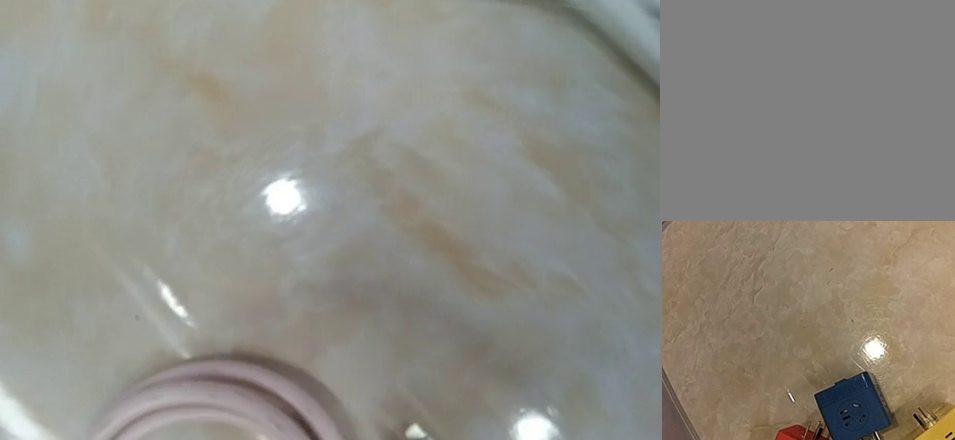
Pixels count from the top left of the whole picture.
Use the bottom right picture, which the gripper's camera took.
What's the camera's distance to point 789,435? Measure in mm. 298
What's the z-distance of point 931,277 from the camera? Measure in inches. 13.1
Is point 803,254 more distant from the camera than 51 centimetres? No.
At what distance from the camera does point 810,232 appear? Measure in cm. 39.6
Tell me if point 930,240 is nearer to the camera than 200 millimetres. No.
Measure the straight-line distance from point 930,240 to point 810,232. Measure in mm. 161
